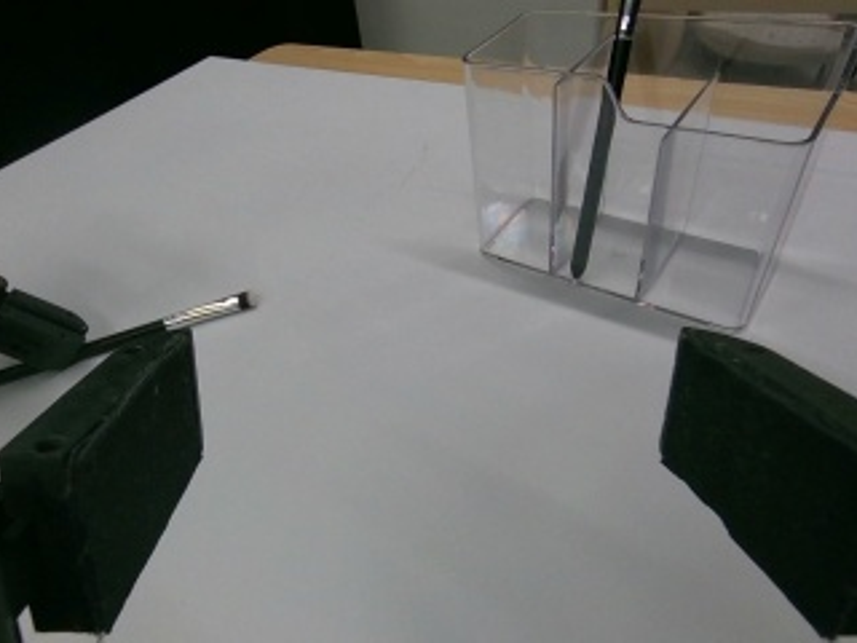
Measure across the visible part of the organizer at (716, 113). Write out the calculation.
True span ≈ 12.5 cm
Edges: (476, 163), (808, 176)
Span in pixels = √((808 − 476)² + (176 − 163)²) = 332 px
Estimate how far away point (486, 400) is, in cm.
23.7
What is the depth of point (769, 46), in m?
0.22
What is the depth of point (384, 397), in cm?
24.9
